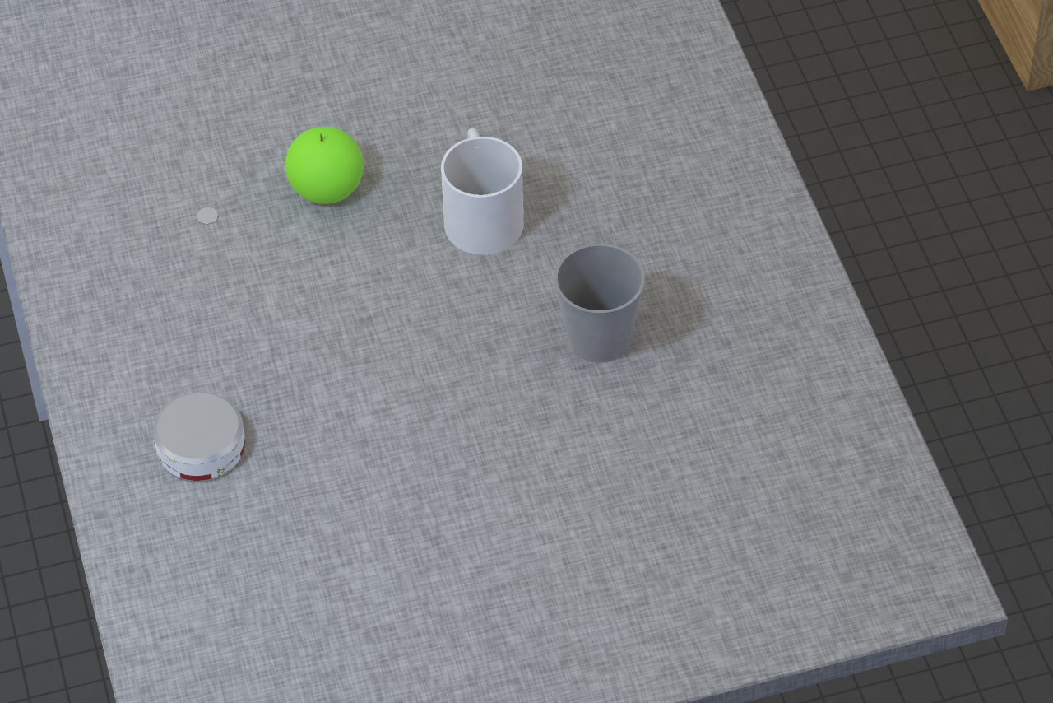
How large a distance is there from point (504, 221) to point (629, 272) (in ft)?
0.513

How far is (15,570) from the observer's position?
368.2 centimetres

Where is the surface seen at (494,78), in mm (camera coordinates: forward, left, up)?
(3152, 33, 288)

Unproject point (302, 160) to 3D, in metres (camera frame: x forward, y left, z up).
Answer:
(2.997, 0.225, 0.191)

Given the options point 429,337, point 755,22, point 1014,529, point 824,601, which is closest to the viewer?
point 824,601

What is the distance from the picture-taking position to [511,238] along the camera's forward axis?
2.999 meters

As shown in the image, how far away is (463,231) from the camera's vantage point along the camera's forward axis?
298.1 centimetres

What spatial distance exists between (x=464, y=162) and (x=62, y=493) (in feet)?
3.231

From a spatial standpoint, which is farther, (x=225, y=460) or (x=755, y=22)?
(x=755, y=22)

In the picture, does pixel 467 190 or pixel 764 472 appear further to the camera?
pixel 467 190

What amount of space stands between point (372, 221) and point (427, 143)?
0.119 m

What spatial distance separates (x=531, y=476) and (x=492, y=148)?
36.1cm

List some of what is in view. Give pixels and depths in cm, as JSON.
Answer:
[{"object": "can", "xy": [199, 436], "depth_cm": 282.2}, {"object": "mug", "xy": [482, 194], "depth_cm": 304.6}]

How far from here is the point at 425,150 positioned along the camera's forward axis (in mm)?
3090

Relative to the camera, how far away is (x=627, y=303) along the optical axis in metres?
2.839

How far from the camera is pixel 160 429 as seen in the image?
9.278ft

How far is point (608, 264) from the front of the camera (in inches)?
114.15

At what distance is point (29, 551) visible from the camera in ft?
12.133
